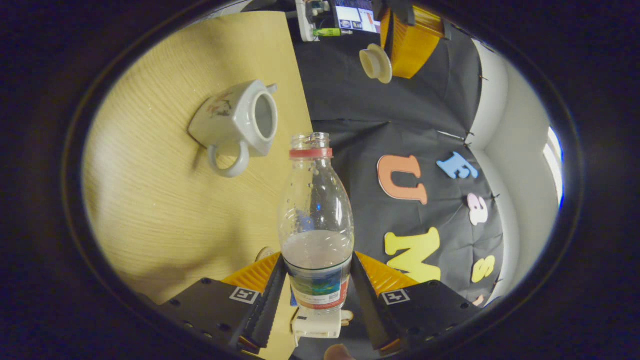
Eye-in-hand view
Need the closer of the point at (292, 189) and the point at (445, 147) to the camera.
the point at (292, 189)

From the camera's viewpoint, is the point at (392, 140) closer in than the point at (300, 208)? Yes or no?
no

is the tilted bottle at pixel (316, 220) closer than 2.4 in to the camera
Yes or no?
no

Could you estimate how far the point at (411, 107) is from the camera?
32.1 in

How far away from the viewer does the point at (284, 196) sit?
4.3 in

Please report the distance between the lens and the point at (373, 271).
4.1 in

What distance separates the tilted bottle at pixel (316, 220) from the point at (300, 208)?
0.5 in

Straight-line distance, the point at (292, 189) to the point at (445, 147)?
43.0 in

